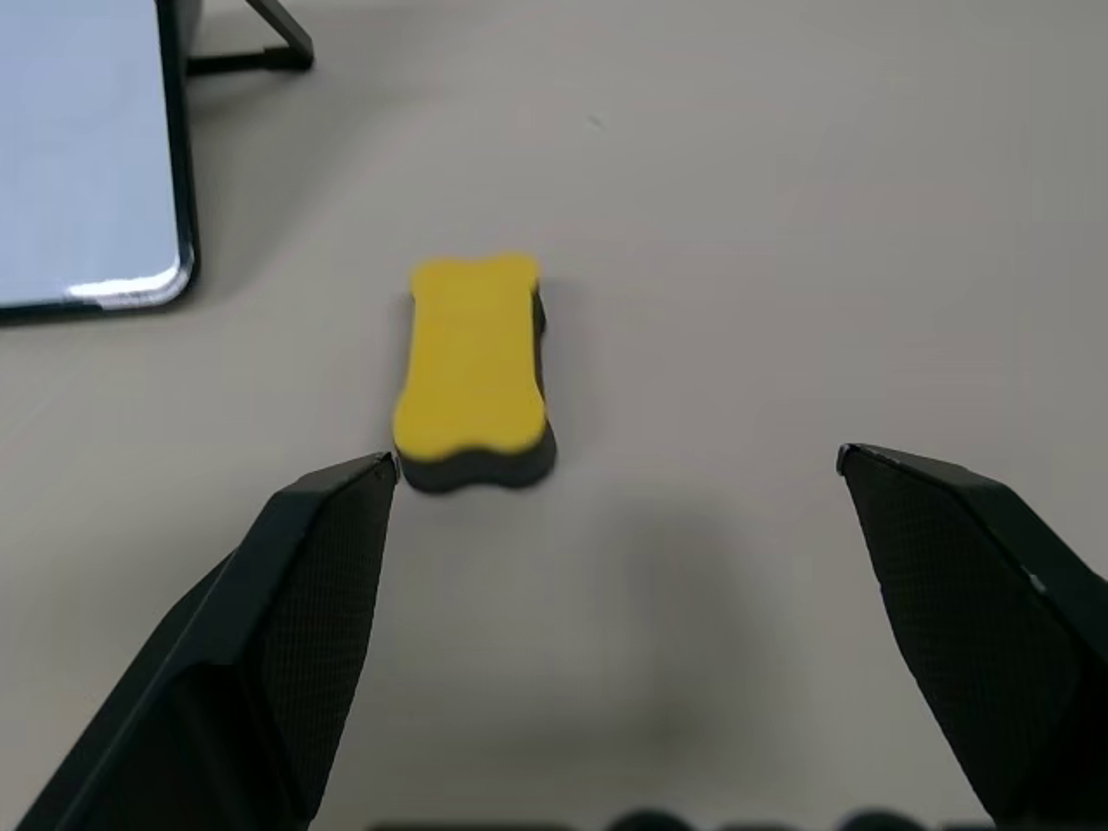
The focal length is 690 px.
Give the depth of the eraser relative to the camera.
(A) 17.1 centimeters
(B) 33.3 centimeters
(A) 17.1 centimeters
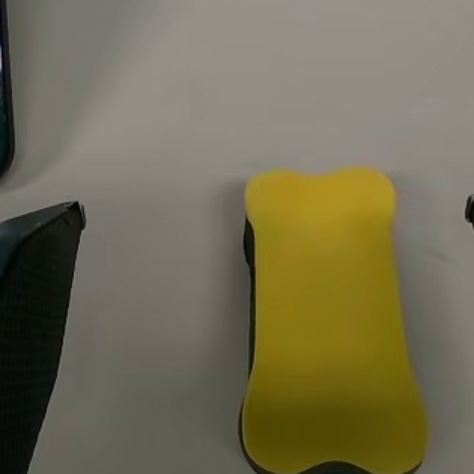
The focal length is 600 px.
Give the depth of the yellow eraser relative to the camera.
(A) 2.7 centimeters
(B) 5.8 centimeters
(C) 12.7 centimeters
(C) 12.7 centimeters
